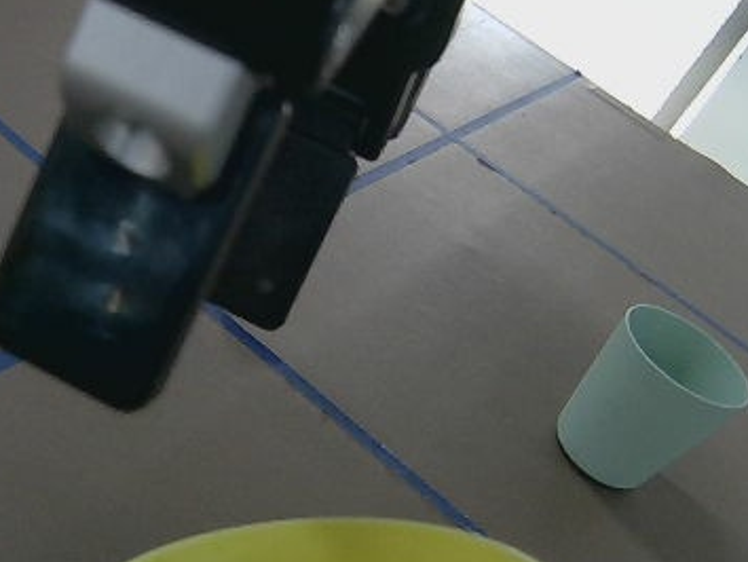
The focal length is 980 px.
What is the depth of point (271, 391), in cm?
49.7
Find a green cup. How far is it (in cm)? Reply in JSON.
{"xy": [662, 385], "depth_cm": 50.2}
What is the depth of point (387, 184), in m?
0.730
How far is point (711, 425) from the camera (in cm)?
51.5
